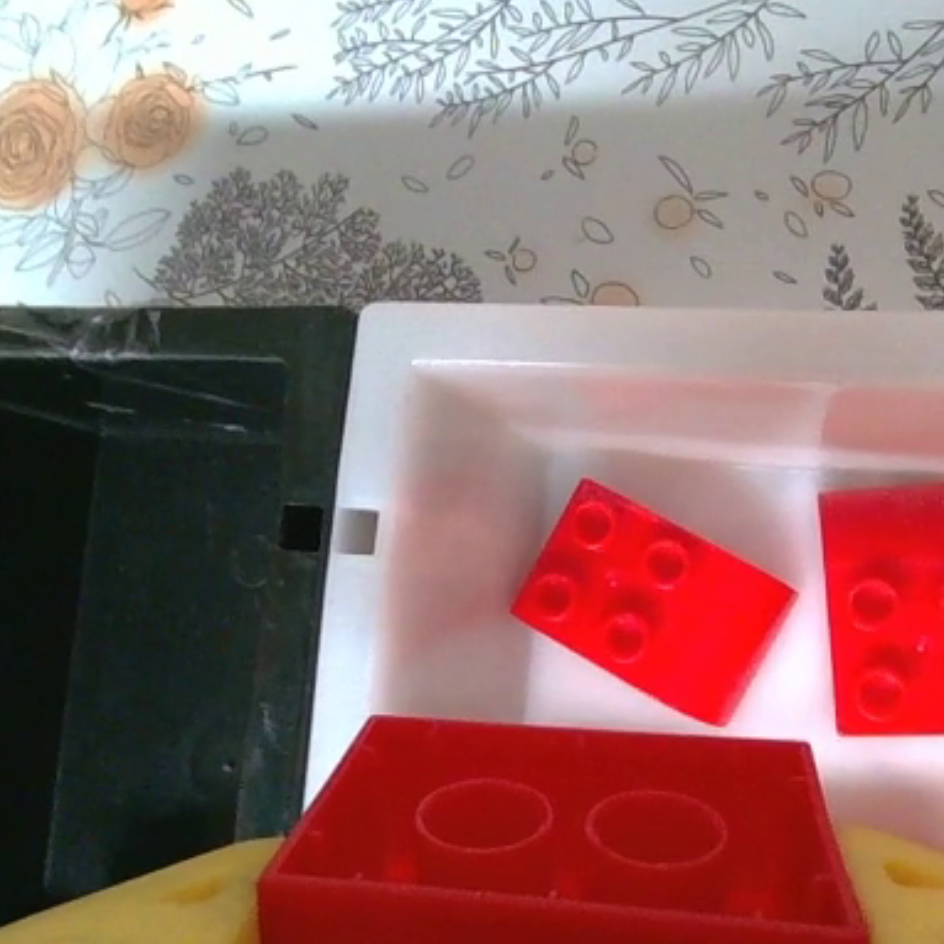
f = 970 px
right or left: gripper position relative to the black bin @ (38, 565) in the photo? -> right
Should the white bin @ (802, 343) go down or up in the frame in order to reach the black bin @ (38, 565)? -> down
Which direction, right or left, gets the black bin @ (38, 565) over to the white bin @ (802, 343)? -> right
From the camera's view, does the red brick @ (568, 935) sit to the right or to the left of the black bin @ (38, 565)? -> right
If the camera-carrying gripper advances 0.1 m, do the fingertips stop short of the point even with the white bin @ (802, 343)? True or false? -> false
